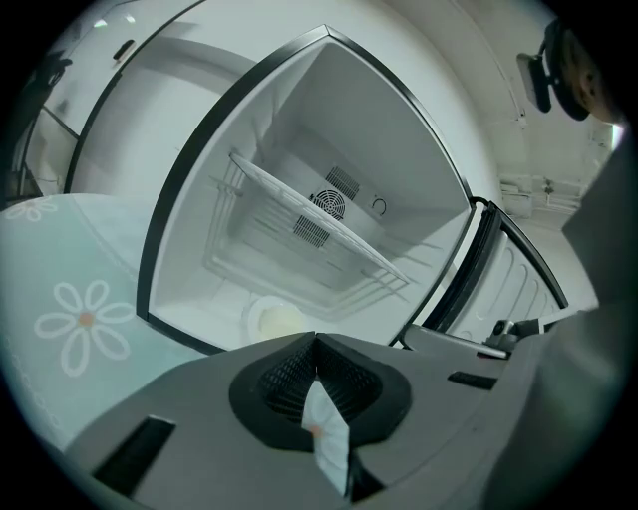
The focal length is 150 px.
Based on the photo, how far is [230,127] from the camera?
10.4cm

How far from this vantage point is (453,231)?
0.238 meters

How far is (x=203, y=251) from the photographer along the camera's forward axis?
233mm

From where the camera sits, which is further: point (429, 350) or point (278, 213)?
point (278, 213)

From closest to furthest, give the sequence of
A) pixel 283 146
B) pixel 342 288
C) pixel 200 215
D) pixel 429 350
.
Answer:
1. pixel 429 350
2. pixel 200 215
3. pixel 283 146
4. pixel 342 288

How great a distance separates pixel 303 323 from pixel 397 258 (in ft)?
0.826

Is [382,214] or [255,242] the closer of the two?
[255,242]

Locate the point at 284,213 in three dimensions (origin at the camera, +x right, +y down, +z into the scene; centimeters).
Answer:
(-8.0, -9.7, 33.3)

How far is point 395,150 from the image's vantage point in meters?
0.224

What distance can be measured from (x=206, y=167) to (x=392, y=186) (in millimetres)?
370

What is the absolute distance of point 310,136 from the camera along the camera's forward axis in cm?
29.2

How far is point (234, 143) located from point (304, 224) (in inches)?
9.29

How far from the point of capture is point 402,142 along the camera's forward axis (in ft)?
0.650

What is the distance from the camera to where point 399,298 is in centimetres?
27.9

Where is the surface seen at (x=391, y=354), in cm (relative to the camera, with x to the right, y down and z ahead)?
(3.8, 5.2, 6.7)

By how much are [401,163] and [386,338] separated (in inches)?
13.44

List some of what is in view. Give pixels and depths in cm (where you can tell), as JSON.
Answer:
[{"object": "plate", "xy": [271, 319], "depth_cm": 23.9}, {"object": "wire shelf", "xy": [313, 228]}]

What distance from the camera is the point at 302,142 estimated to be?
0.293 meters
